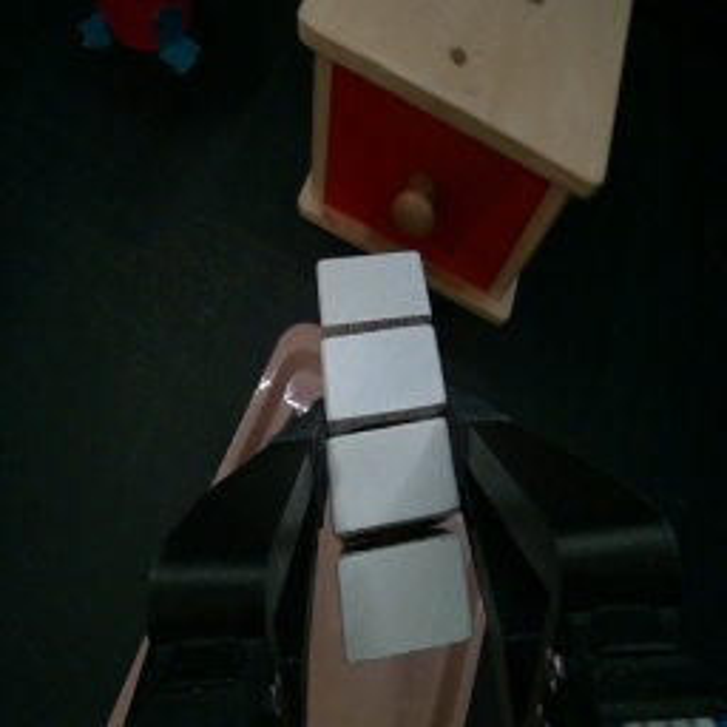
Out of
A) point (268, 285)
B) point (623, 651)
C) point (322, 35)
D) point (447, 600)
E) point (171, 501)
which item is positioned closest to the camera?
point (623, 651)

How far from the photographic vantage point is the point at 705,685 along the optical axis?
0.06 m

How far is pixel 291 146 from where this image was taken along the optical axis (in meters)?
0.31

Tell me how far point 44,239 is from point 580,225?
35.7 centimetres

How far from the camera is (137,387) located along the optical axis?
24.1 cm

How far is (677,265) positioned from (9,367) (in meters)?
0.44

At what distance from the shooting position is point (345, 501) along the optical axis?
119 millimetres

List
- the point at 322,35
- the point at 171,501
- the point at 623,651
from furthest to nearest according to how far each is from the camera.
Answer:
the point at 171,501, the point at 322,35, the point at 623,651

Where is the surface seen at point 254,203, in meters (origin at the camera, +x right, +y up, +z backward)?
(-0.072, 0.077, -0.289)

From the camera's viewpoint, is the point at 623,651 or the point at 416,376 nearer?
the point at 623,651

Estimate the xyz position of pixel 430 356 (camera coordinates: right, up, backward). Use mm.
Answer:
(19, 1, -133)

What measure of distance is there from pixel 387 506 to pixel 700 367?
0.30 metres

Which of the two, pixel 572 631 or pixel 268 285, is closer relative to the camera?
pixel 572 631

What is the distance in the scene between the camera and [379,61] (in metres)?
0.20

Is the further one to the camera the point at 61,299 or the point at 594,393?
the point at 594,393

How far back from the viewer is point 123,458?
9.02 inches

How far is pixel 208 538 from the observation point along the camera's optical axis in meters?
0.08

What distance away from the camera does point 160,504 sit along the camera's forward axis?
8.89 inches

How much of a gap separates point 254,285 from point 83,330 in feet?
0.31

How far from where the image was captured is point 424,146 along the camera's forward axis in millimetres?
225

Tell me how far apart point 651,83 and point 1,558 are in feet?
1.75

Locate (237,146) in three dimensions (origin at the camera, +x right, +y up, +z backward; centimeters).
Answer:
(-8.7, 10.9, -30.0)

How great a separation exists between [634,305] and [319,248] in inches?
8.90
